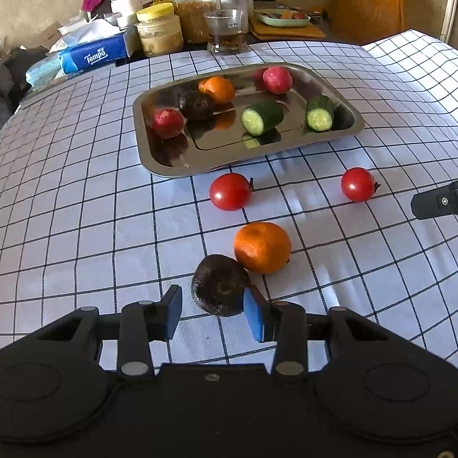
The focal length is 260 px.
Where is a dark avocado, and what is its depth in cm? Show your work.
Pixel: (219, 282)
Edge pixels: (212, 314), (228, 257)
Size in pixels = √((228 - 212)² + (314 - 257)²) = 59 px
Actual size ≈ 4.1 cm
Distance from the camera = focal length · actual size / size in pixels = 260 · 4.1 / 59 = 18.1 cm
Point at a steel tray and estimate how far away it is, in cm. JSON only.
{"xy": [211, 143], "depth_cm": 29.1}
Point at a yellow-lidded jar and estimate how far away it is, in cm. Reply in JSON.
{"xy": [158, 27], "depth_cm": 39.0}
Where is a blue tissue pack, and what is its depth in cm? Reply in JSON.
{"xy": [86, 56], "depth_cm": 41.9}
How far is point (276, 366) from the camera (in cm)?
6.1
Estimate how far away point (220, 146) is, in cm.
28.6
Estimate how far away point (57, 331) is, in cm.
7.4
